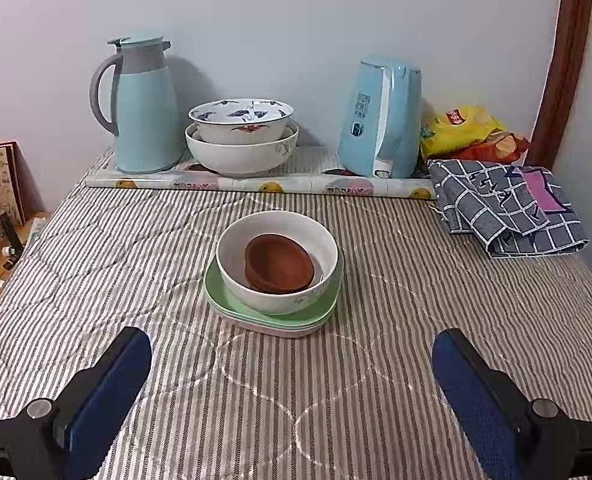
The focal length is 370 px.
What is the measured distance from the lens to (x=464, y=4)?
21.91 inches

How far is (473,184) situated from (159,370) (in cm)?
52.3

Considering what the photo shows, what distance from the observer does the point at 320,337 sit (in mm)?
377

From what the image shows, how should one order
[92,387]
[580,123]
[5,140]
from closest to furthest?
[92,387], [580,123], [5,140]

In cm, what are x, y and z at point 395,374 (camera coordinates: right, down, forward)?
(10.0, 13.5, 34.2)

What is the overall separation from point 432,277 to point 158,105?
50.7 centimetres

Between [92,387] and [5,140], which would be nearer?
[92,387]

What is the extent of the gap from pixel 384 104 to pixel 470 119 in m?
0.22

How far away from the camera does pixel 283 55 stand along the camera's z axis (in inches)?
24.79

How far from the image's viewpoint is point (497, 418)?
0.236ft

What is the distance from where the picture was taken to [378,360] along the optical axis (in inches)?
13.98

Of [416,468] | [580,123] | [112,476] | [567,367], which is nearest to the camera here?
[112,476]

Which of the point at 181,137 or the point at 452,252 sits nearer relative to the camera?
the point at 452,252

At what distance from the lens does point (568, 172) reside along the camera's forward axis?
659 mm

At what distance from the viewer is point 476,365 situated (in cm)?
8.9

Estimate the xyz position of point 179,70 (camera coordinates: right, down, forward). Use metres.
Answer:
(-0.227, -0.328, 0.634)

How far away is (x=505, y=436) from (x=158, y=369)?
0.33 metres

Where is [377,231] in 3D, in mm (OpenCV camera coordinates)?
(118, -12, 525)

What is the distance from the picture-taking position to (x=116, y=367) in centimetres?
8.8

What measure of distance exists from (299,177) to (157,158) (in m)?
0.26

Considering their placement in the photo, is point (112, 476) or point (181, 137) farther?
point (181, 137)

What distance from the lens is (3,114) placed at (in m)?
0.63

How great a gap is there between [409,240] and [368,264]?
90mm
